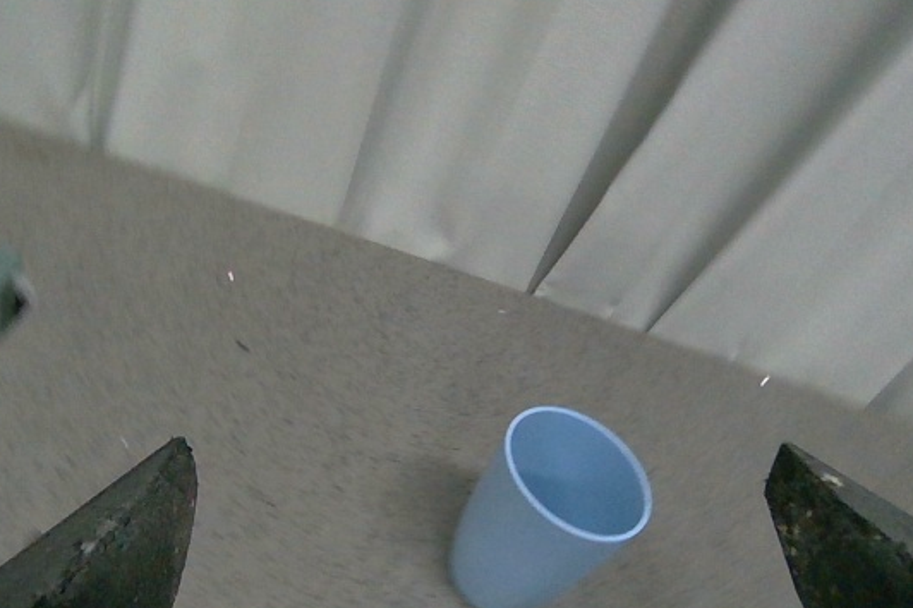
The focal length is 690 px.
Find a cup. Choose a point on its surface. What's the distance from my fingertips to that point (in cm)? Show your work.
Where the fingertips would meet: at (482, 466), depth ≈ 10.2 cm
Cup: at (560, 498), depth ≈ 38.3 cm
Forward = object depth − fingertip depth = 38.3 − 10.2 = 28.1 cm
Right of the fingertips ≈ 7.2 cm
Down from the fingertips ≈ 6.9 cm
Distance = √(forward² + right² + down²) = √(28.1² + 7.2² + 6.9²) = 29.8 cm
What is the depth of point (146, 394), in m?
0.403
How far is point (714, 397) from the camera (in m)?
0.656
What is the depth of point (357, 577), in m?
0.370
